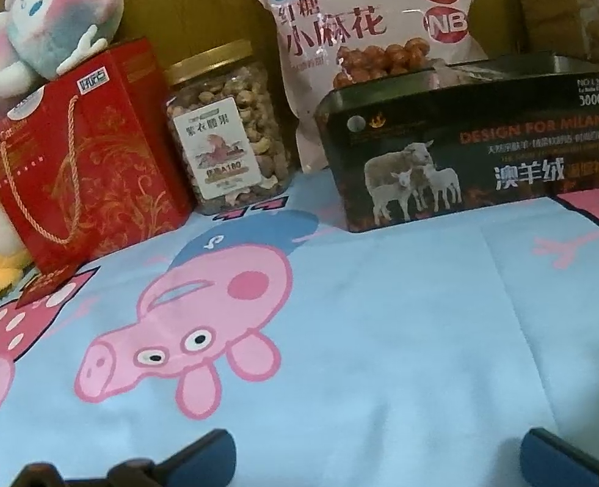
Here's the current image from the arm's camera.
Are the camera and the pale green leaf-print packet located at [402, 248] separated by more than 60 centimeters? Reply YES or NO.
I'd need a view that shows the pale green leaf-print packet, and this one doesn't.
Which has more distance from the camera: the spot at pixel [248, 313] or the cashew jar located at [229, 130]? Reply in plain English.
I'd go with the cashew jar located at [229, 130].
I want to know how far the spot at pixel [13, 258] is from the red gift bag located at [86, 151]. Reply in plain English.
20.7 centimeters or so.
At which pixel can you see a black open box, and how far away, in centimetres?
[471, 151], 26.7 centimeters
Do you have the pig-print sheet in sight? Reply YES or NO.
YES.
